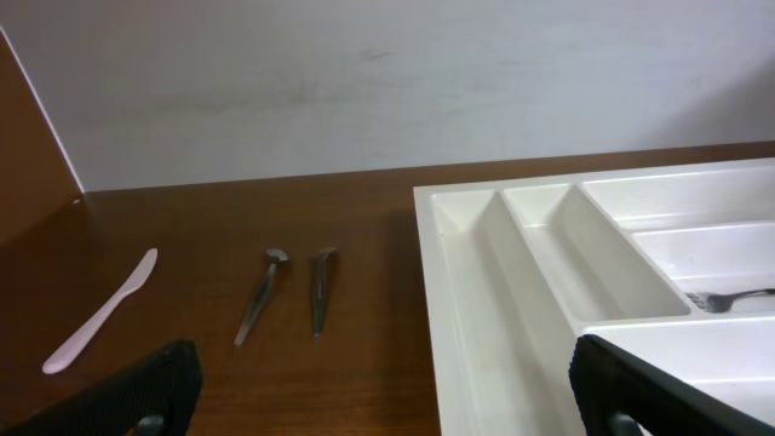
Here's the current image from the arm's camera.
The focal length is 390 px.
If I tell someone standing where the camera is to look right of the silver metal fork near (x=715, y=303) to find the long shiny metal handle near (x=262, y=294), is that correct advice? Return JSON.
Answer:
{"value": "no"}
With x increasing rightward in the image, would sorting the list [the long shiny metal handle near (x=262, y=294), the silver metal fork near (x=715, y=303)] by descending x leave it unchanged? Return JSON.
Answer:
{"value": "no"}
